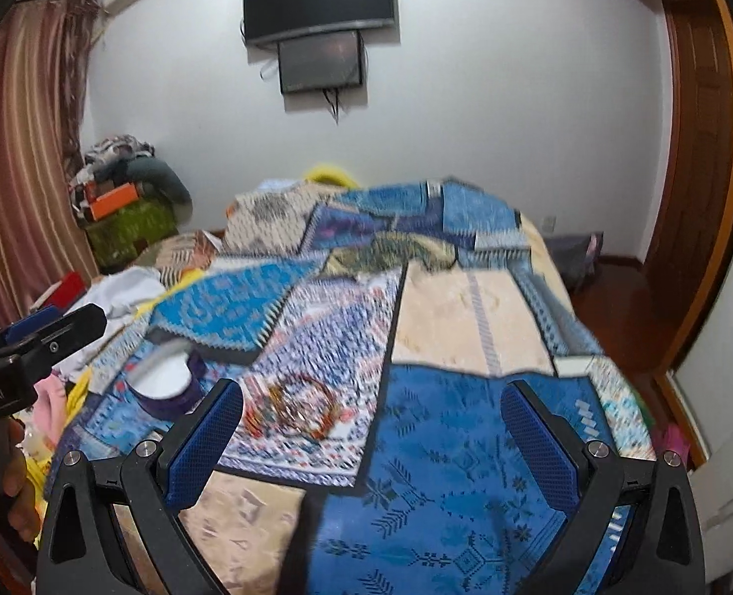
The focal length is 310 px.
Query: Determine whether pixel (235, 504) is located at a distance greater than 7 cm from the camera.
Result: Yes
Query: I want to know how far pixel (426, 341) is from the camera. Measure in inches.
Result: 12.3
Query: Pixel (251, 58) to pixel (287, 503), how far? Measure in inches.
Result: 69.6
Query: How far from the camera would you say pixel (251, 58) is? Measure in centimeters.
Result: 114.9
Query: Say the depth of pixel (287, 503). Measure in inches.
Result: 5.8
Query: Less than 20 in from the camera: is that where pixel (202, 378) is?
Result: Yes
